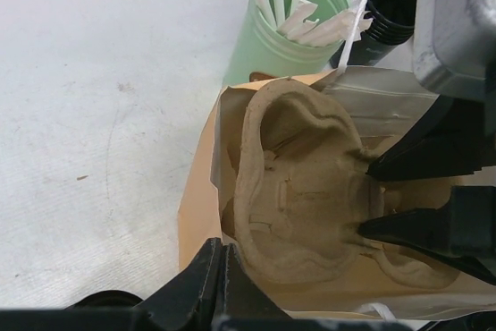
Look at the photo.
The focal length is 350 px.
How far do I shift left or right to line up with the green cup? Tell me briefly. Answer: My estimate is 32 millimeters to the right.
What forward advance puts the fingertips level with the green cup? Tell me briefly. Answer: 264 millimeters along the approach axis.
